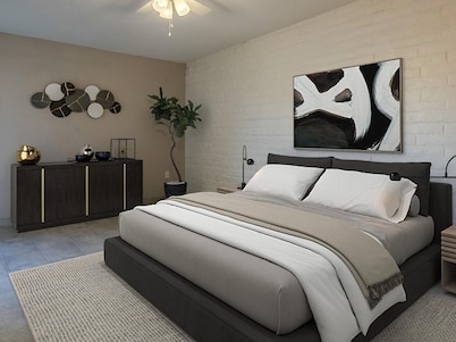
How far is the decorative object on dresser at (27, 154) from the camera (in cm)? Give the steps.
Edge pixels: (16, 154), (40, 154)
Physical size: about 32.1 cm
Size in the image = 40 - 16 = 24 px
Focal length: about 320 px
Depth = focal length * physical size / size in the image = 320 * 32.1 / 24 = 428.0 cm
